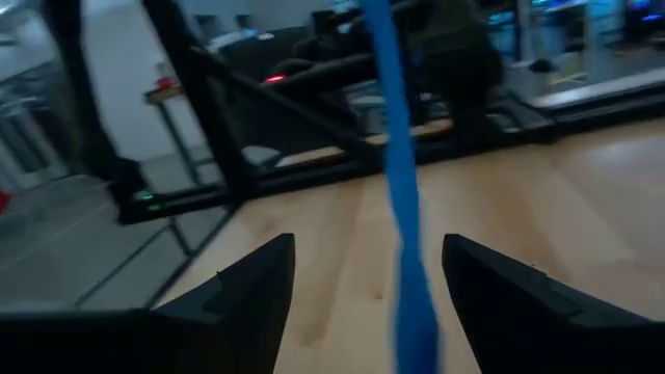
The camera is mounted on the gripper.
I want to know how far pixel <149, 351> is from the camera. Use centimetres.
Approximately 3.8 cm.
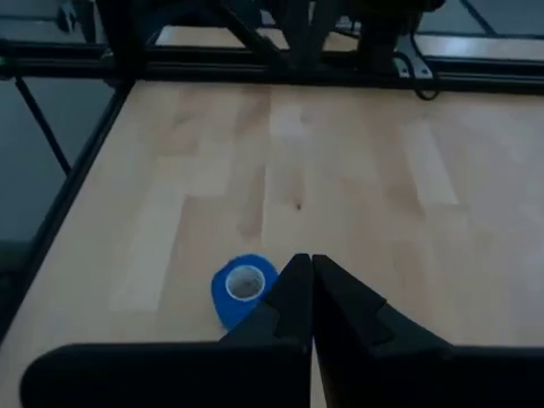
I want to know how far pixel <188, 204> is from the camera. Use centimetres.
Approximately 39.6 cm.
